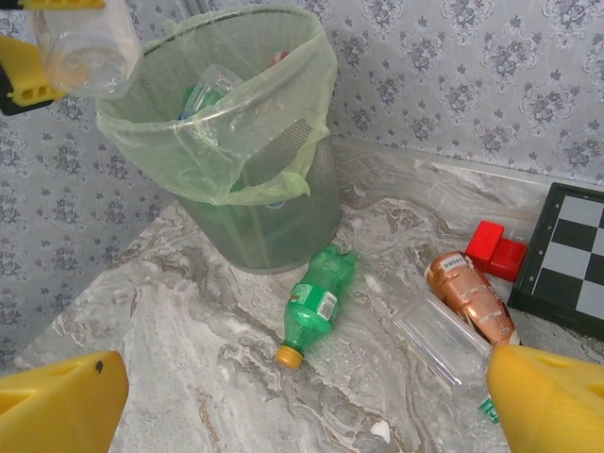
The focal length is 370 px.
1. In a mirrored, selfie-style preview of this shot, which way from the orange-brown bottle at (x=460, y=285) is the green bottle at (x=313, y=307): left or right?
right
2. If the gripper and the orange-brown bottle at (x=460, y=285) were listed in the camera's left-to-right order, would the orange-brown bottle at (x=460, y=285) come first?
no
